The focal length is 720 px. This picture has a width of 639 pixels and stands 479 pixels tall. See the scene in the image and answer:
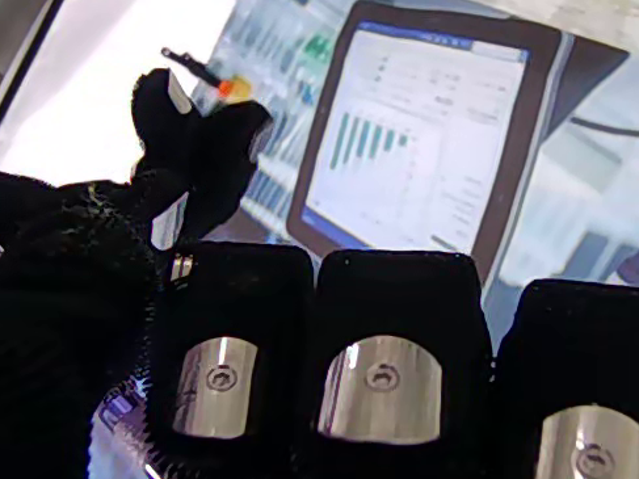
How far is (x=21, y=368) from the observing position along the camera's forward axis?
0.078 metres

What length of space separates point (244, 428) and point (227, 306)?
0.052 ft

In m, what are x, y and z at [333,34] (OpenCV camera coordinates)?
(0.026, -0.301, 1.086)

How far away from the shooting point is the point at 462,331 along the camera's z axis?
0.086m

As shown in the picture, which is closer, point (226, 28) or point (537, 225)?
point (537, 225)

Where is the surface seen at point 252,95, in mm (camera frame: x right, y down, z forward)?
(-102, -229, 1179)

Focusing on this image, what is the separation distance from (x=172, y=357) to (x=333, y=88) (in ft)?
3.229

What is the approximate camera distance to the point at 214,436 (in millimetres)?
86

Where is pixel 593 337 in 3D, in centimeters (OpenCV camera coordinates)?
(3.3, 1.2, 8.2)

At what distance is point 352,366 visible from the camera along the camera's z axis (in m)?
0.084

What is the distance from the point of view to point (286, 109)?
1114 mm

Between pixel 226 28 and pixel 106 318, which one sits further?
pixel 226 28

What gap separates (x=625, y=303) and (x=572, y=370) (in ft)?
0.043

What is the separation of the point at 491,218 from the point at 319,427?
724mm

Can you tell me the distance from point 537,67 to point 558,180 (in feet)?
0.481

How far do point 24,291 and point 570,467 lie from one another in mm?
66

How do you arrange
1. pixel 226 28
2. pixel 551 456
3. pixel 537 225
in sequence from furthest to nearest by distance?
pixel 226 28 > pixel 537 225 > pixel 551 456

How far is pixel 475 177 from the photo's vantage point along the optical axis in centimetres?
81.1

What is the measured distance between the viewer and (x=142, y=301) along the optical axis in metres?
0.096

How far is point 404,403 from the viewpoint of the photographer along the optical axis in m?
0.080

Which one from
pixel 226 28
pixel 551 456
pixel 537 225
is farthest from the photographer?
pixel 226 28

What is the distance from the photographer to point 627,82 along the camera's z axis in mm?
715
